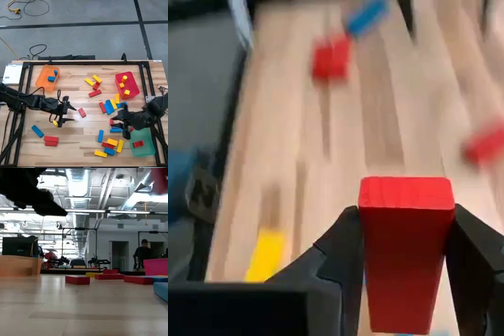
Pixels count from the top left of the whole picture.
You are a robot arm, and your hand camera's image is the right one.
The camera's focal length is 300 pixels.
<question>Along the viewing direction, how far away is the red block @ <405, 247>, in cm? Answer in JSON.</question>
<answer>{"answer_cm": 9.9}</answer>
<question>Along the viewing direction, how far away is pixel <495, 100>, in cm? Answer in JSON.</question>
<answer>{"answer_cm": 36.7}</answer>
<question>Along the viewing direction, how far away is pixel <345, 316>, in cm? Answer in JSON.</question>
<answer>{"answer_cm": 7.6}</answer>
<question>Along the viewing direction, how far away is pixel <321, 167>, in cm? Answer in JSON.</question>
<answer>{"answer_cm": 37.8}</answer>
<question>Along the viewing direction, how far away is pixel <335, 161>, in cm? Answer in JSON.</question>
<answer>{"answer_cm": 37.7}</answer>
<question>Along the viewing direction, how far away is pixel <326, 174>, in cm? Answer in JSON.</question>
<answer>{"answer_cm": 37.1}</answer>
